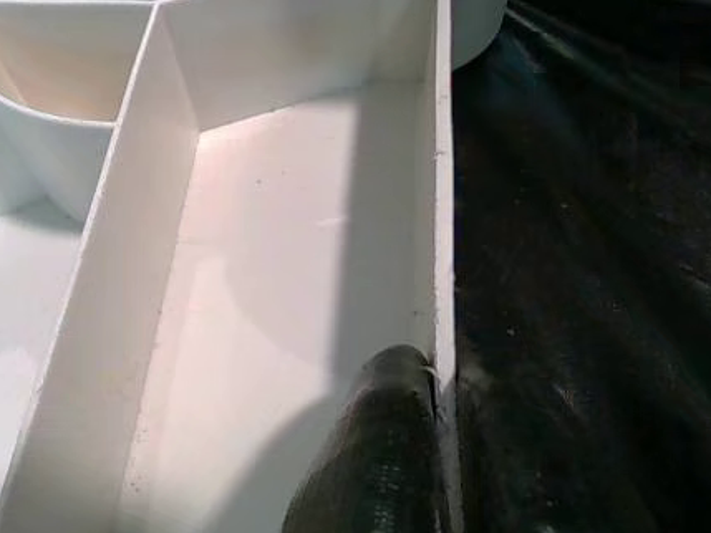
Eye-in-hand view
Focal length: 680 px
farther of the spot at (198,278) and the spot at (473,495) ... the spot at (198,278)
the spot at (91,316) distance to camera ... 12 centimeters
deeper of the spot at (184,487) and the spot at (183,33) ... the spot at (183,33)
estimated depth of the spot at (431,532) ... 6 centimeters
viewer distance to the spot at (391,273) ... 15 centimeters
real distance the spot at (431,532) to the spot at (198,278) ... 10 centimeters
